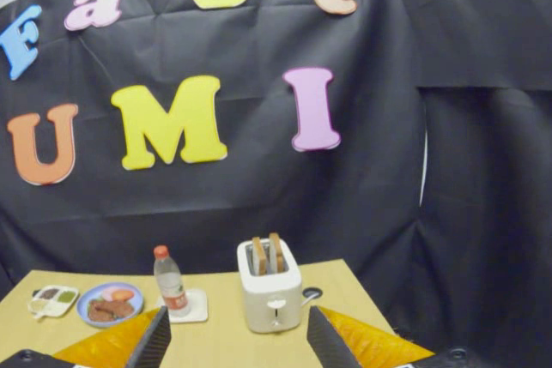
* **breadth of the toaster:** 0.114 m
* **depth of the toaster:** 0.493 m
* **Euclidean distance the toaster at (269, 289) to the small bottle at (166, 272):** 0.230 m
